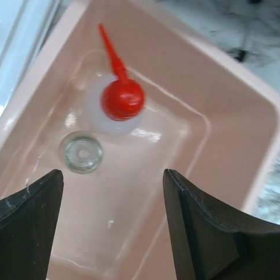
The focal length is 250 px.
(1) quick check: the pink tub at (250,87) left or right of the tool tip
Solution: right
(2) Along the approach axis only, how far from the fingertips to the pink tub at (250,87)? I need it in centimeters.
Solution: about 9.5 centimeters
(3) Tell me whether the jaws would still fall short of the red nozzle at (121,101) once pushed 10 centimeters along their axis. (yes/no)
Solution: no
